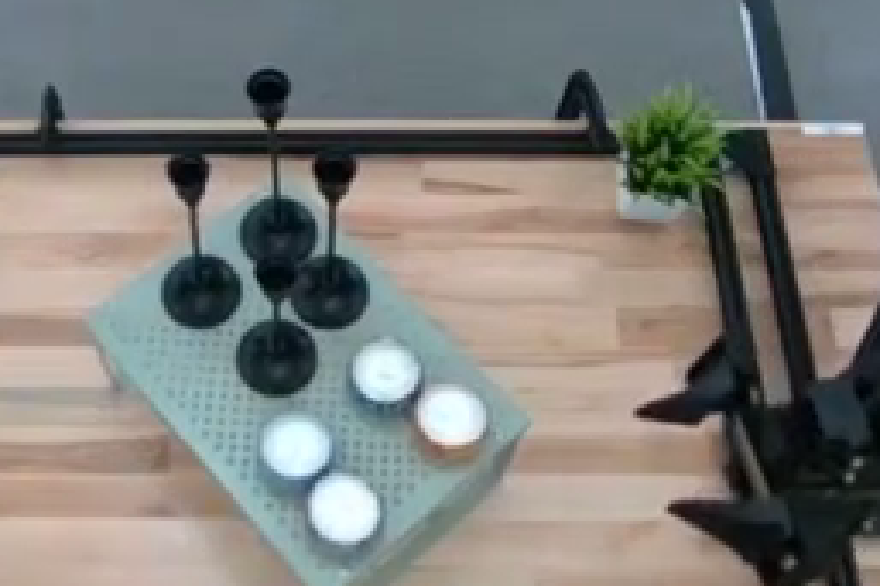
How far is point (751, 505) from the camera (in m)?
0.753
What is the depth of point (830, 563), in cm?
72.5
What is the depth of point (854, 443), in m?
0.731
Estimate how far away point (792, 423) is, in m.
0.790
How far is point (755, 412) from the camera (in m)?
0.807
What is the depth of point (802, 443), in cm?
78.0
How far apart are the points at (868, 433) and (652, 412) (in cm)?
14.1
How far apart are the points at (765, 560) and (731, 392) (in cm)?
12.1
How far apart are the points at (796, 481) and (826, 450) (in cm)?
4.3
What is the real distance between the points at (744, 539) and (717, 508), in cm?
4.3
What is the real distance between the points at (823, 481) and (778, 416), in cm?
5.4
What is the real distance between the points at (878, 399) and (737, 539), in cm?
14.8
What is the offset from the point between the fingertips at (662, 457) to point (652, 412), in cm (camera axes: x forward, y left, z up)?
2.5, -0.1, 2.9
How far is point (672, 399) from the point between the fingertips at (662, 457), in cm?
4.8
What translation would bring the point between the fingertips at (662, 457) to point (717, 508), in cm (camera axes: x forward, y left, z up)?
-2.8, -2.8, -3.1
